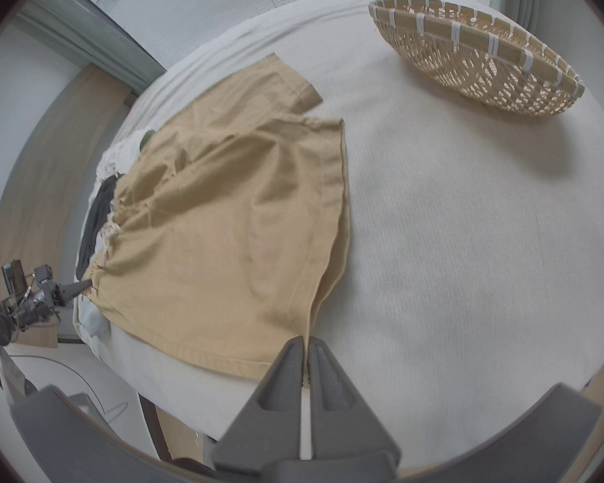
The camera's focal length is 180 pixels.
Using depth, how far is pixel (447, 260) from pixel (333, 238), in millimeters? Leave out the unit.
84

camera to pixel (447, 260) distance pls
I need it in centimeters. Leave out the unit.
10.9

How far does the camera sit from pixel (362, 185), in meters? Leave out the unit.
0.144

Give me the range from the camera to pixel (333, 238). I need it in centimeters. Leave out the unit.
12.9

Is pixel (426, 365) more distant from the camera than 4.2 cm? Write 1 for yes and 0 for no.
1

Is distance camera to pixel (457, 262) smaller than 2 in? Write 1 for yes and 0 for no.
0

